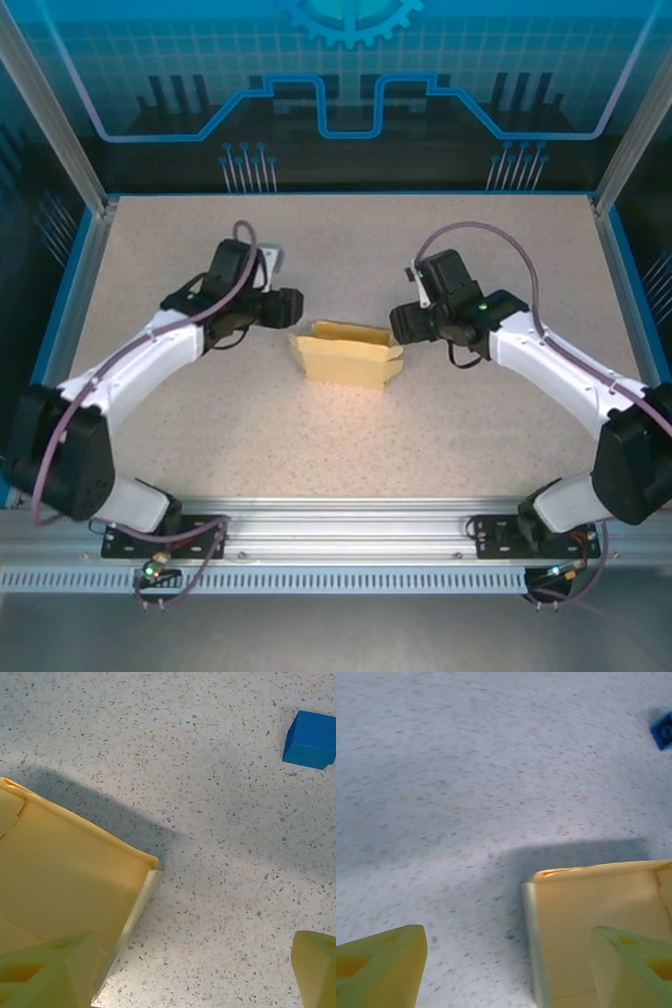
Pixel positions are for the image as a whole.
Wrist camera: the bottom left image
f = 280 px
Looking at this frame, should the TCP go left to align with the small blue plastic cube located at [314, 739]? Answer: No.
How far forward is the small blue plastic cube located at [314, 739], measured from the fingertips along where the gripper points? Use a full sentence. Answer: The remaining forward travel before the fingers are even with the small blue plastic cube located at [314, 739] is 168 mm.
